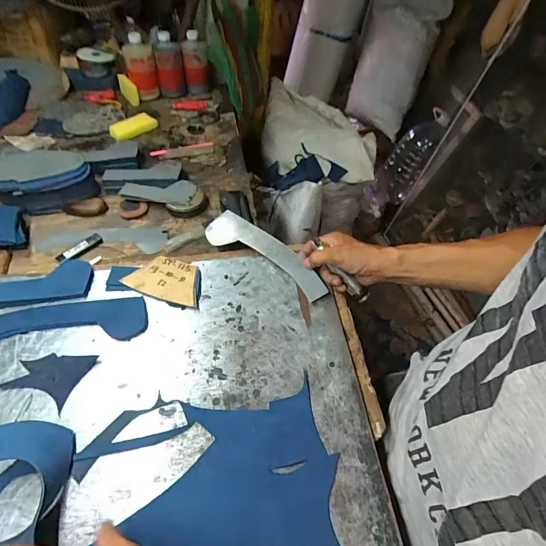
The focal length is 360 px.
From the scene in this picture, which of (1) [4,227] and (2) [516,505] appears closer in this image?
(2) [516,505]

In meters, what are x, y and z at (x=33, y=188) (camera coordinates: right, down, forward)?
(-0.419, -0.147, 0.628)

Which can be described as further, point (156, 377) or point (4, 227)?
point (4, 227)

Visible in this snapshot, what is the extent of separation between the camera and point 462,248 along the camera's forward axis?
0.454m

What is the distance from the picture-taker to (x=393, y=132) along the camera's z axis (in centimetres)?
181.3

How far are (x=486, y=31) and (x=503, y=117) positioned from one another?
12.95 inches

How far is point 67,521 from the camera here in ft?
1.221

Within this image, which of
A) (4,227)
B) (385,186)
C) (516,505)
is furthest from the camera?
(385,186)

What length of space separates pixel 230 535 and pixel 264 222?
0.844m

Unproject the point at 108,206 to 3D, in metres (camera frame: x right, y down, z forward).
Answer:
(-0.324, -0.131, 0.706)

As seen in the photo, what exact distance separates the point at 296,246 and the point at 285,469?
13.27 inches

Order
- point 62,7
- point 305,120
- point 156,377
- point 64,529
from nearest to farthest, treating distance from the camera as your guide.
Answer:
1. point 64,529
2. point 156,377
3. point 62,7
4. point 305,120

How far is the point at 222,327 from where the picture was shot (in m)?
0.521

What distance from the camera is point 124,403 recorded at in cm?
44.8

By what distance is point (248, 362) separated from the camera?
48.9 cm

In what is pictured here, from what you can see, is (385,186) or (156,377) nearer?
(156,377)

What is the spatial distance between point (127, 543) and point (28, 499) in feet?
0.546

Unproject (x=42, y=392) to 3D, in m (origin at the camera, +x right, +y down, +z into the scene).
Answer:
(-0.291, 0.151, 0.452)

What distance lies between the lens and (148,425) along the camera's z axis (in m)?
0.431

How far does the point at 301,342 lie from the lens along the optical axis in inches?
19.98

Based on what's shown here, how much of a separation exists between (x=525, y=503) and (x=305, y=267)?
375 mm

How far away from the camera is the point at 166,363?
48.4 centimetres

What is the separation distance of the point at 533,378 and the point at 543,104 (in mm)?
1613
